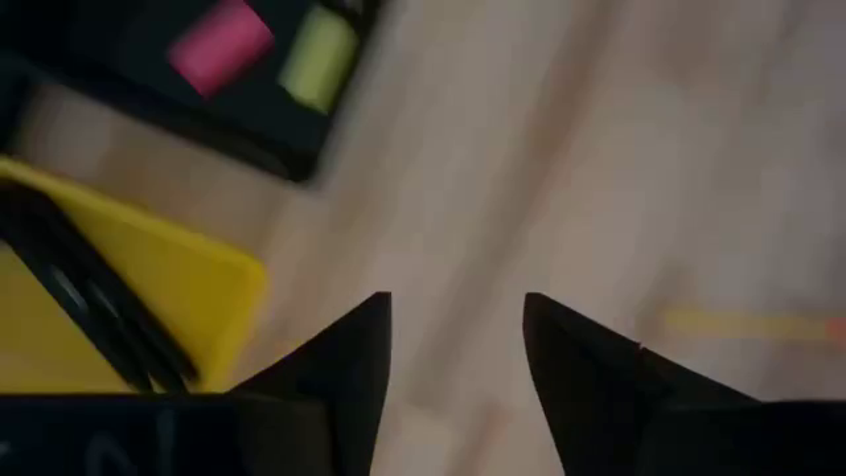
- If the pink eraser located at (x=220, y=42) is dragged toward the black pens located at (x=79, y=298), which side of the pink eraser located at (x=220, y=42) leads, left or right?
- Left
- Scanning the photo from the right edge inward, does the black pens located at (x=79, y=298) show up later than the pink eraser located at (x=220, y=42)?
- Yes
